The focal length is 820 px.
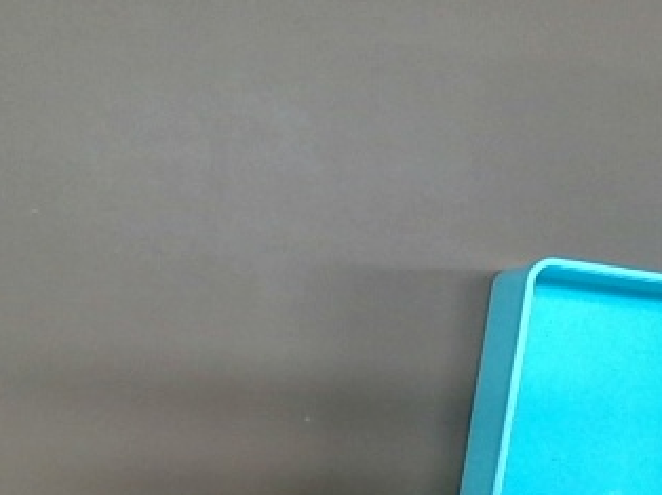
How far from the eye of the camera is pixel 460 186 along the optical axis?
1.897 feet

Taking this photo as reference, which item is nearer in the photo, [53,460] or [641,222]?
[53,460]

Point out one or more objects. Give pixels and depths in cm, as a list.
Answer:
- cyan bin (498, 449): 48.2 cm

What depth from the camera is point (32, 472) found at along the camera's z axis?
0.55m

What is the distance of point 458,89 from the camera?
1.898 ft

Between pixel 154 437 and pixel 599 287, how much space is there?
0.33 m

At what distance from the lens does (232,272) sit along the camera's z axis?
56.4cm

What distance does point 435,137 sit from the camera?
0.58m

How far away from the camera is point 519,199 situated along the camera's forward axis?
1.910 ft

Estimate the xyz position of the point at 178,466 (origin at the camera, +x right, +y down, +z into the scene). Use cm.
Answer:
(-10.8, 15.5, 55.9)

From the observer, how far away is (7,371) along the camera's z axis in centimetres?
54.9

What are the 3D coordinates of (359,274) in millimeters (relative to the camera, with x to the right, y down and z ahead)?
(19, 20, 572)

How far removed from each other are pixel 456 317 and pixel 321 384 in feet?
0.35

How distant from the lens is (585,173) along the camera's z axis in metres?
0.59

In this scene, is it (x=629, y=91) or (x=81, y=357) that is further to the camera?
(x=629, y=91)

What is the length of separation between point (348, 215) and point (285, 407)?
14.1 centimetres

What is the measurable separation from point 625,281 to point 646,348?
83 millimetres
